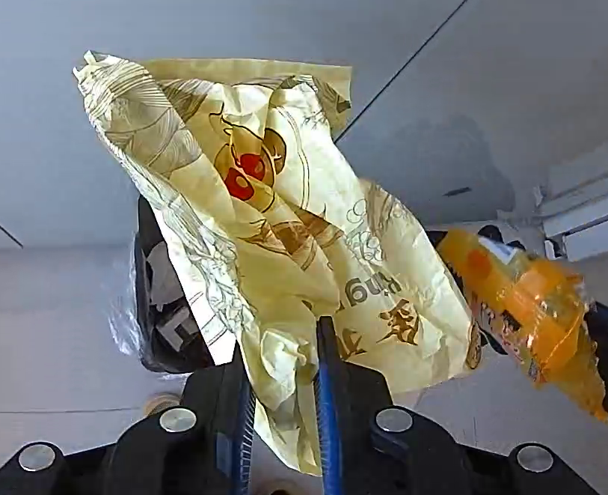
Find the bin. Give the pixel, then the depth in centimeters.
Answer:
[158,302], 54.3 centimeters

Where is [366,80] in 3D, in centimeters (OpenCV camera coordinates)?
(4.6, -12.0, 31.7)

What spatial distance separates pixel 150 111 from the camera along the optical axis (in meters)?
0.11

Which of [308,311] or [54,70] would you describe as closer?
[308,311]

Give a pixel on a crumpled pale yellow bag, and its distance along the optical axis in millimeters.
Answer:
(264, 213), 126 millimeters

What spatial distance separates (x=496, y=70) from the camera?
319 mm

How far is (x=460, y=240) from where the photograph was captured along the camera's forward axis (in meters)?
0.19

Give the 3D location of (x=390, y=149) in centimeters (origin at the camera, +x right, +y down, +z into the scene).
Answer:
(9.1, -10.2, 46.9)

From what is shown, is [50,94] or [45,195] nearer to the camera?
[50,94]

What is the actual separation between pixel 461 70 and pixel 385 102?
0.07 m

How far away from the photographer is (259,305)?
114 mm

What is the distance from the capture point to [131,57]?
24.2cm

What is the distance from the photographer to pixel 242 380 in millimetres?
91

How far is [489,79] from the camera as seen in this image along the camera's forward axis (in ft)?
1.09

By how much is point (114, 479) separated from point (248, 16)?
23.2 centimetres

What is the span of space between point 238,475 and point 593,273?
140.7 centimetres

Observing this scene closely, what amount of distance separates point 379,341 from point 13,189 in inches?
17.26

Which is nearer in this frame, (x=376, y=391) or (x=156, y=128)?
(x=376, y=391)

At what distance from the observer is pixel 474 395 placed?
0.95m
